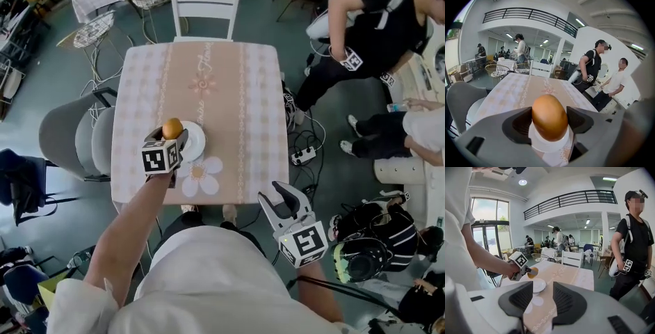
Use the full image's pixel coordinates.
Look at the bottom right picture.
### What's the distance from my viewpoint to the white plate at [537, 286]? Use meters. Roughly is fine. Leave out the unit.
0.38

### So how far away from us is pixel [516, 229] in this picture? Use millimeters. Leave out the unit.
3949

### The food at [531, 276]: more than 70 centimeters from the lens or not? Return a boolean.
False

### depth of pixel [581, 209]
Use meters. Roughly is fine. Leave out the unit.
2.46

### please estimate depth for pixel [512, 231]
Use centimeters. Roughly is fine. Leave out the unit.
372

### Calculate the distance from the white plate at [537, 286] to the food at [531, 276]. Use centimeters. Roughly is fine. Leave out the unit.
11

